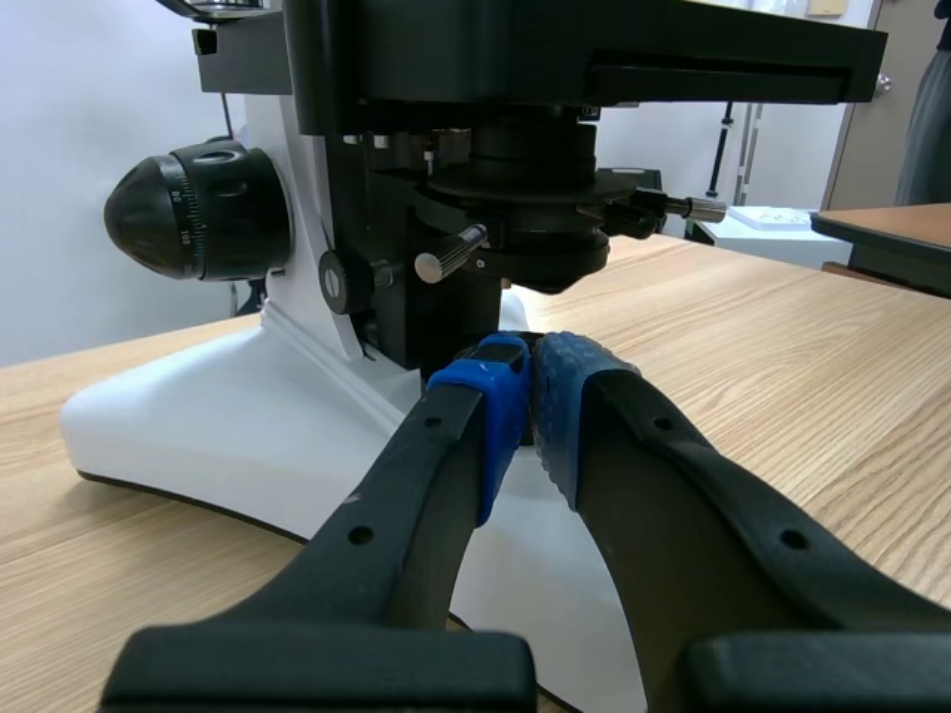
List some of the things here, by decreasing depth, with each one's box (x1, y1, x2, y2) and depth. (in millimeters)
- gray door: [823, 0, 944, 209], 2407 mm
- white box: [697, 214, 851, 269], 1349 mm
- brown wooden table: [811, 204, 951, 297], 772 mm
- brown wooden table: [0, 238, 951, 713], 366 mm

